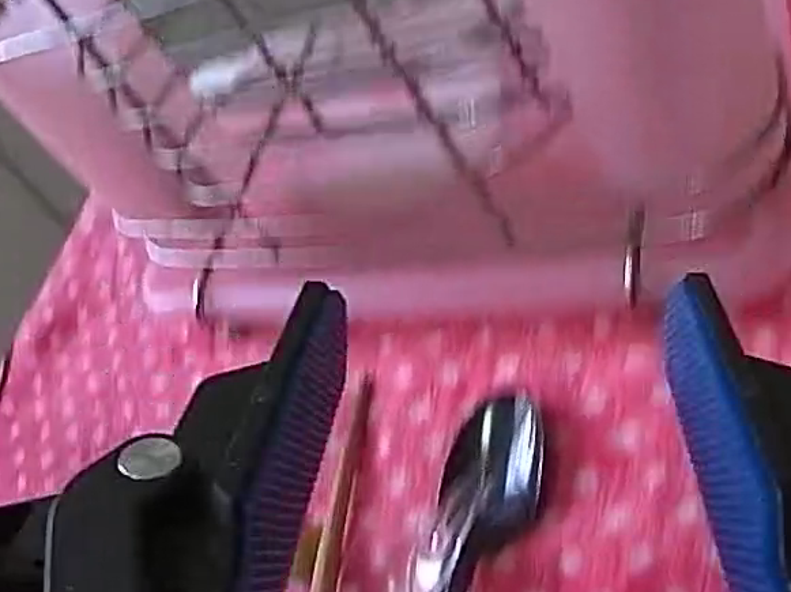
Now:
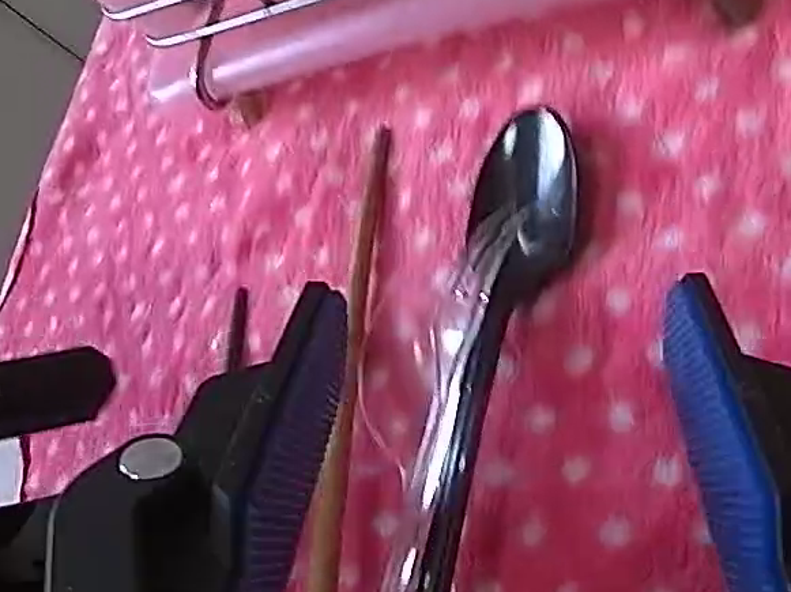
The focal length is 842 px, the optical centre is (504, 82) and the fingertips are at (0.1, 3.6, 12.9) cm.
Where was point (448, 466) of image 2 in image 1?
out of view
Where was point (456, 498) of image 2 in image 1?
out of view
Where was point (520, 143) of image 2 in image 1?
[496, 420]
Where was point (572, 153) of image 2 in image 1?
[540, 431]
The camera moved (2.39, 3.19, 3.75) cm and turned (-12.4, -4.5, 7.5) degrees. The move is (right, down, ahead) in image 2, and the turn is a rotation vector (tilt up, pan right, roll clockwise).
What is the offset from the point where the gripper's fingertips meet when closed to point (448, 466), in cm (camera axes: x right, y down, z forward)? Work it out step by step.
Match in image 1: out of view, so can't triangulate
Estimated depth ≈ 18.4 cm
Right of the camera ≈ -1.3 cm
Down from the camera ≈ 9.1 cm
Offset = (right, down, depth) - fingertips = (-1.3, 9.1, 18.4) - (0.1, 3.6, 12.9) = (-1.4, 5.5, 5.5) cm
If I closed now, would that point be between the fingertips? no
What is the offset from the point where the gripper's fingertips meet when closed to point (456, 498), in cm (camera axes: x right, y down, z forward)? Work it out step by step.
Match in image 1: out of view, so can't triangulate
Estimated depth ≈ 17.9 cm
Right of the camera ≈ -1.1 cm
Down from the camera ≈ 9.7 cm
Offset = (right, down, depth) - fingertips = (-1.1, 9.7, 17.9) - (0.1, 3.6, 12.9) = (-1.2, 6.1, 5.0) cm
If I closed now, would that point be between the fingertips? no
